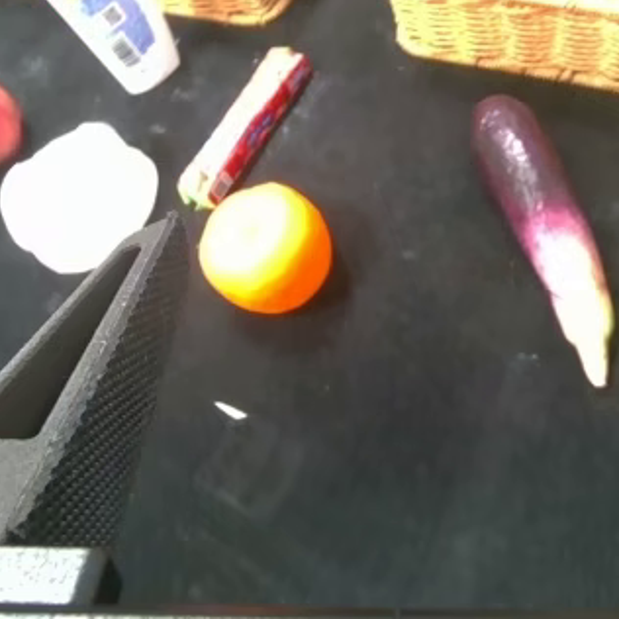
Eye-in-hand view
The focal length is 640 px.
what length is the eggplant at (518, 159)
Approx. 15.3cm
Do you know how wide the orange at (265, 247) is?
Approx. 7.5cm
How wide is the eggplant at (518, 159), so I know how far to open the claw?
Approx. 3.4cm
